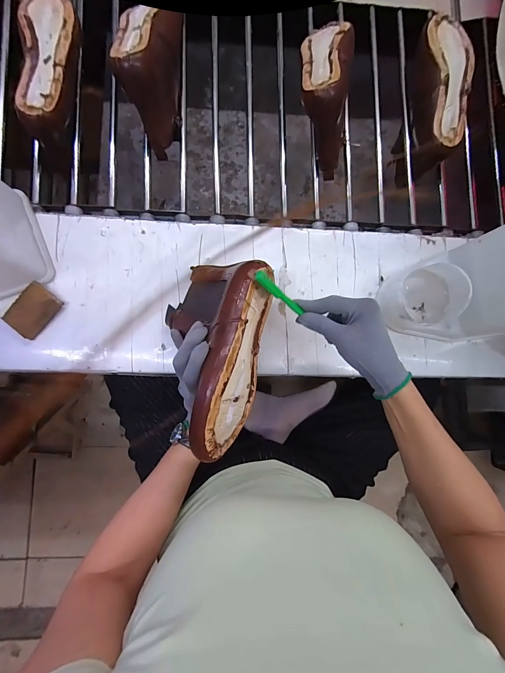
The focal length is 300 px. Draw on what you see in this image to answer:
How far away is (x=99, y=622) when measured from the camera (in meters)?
0.250

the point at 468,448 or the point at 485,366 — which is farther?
the point at 468,448

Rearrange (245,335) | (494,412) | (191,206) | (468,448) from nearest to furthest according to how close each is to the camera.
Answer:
(245,335)
(191,206)
(468,448)
(494,412)

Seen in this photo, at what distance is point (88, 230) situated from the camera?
43.9cm

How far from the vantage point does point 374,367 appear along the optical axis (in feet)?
1.072

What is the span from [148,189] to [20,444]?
2.704ft

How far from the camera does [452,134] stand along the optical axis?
1.599 feet

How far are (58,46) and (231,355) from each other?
0.535m

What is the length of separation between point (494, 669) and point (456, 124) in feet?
2.167

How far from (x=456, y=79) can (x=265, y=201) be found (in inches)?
14.93

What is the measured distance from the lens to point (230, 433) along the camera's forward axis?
330 millimetres

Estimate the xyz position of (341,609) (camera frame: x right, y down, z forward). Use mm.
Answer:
(57, 175, 189)

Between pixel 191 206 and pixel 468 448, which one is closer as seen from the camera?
pixel 191 206

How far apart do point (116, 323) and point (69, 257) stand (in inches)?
4.78

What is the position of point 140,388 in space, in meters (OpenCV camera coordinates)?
(-0.191, 0.089, 0.504)

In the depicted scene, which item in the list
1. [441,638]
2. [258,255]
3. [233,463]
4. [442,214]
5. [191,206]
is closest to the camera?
[441,638]

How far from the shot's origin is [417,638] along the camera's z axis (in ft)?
0.584

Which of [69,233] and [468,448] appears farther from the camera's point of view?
[468,448]

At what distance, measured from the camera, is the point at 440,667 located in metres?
0.167

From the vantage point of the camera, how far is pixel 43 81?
1.405ft

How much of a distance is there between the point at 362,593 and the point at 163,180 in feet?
2.486

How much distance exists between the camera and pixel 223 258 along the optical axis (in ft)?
1.511

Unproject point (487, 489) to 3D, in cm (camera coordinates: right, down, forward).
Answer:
(25.2, 16.4, 31.7)
